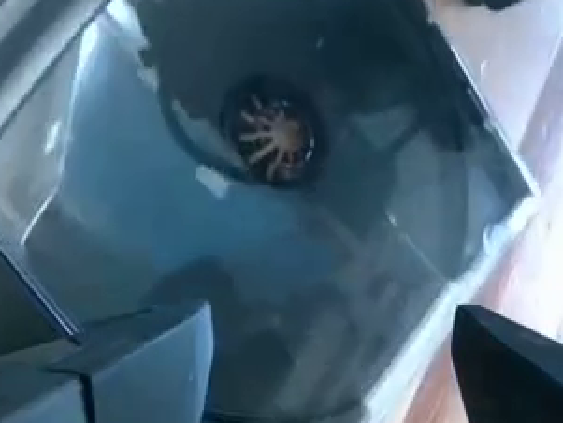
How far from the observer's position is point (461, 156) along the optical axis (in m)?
0.17

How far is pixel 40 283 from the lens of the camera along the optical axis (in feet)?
0.33

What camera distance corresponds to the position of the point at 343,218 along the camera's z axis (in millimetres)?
140

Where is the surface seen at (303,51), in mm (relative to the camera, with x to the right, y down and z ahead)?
(5, -38, 144)

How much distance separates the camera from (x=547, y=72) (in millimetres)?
213

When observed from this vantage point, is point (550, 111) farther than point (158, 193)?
Yes

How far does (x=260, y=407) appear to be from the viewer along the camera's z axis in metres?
0.12

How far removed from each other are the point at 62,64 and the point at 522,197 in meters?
0.14

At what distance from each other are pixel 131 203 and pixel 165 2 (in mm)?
43

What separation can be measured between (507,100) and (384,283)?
0.09 metres

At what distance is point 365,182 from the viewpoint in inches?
5.78

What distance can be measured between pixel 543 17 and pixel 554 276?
0.309 feet

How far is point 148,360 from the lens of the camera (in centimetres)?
7.4

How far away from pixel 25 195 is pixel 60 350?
0.122 ft

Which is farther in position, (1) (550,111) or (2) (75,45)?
(1) (550,111)

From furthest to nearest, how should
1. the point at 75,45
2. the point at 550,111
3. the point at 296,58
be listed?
the point at 550,111 > the point at 296,58 > the point at 75,45

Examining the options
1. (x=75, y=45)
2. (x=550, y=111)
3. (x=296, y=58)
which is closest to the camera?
(x=75, y=45)

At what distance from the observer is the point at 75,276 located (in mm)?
103

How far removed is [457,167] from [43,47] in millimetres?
112

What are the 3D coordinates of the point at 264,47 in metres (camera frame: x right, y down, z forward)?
(-0.004, -0.037, 0.137)

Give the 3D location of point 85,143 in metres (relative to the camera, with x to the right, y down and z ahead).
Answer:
(-0.035, -0.012, 0.108)

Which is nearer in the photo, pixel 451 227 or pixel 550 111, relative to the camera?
pixel 451 227

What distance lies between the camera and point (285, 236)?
129 millimetres
